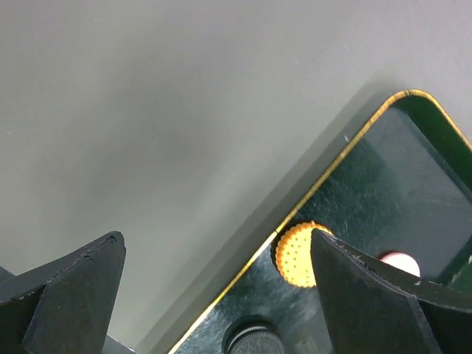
**Question:** Suppose a robot must pull the black tray at <394, 192>, not push it, so it ends up further off-centre in the image. Which side of the black tray at <394, 192> should the gripper hold, left or right?
A: right B: left
**Answer:** A

**Question:** Imagine wiping the image blank with a sideways stroke beginning at the left border. Does the black tray at <394, 192> vanish ahead of the centre point?
A: yes B: no
**Answer:** B

